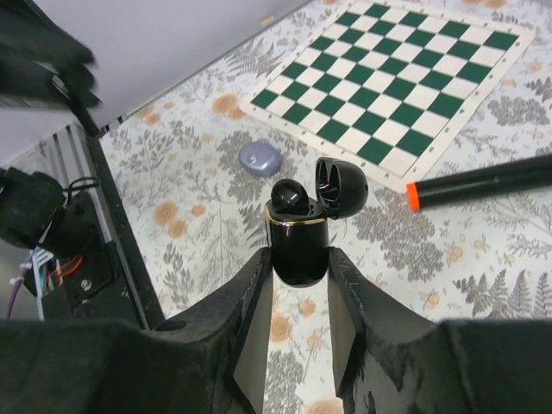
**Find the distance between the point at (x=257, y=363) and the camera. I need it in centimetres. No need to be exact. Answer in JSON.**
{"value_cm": 10}

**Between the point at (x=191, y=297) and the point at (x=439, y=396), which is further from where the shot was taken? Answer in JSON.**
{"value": "point at (x=191, y=297)"}

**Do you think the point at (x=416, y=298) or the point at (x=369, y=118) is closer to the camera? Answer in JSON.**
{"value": "point at (x=416, y=298)"}

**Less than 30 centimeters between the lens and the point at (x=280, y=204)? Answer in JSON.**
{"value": true}

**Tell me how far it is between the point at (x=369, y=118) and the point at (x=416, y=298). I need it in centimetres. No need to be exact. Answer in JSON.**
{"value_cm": 27}

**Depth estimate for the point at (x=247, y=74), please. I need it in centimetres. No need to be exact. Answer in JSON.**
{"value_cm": 68}

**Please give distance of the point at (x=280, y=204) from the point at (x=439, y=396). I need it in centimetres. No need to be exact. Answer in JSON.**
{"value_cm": 11}

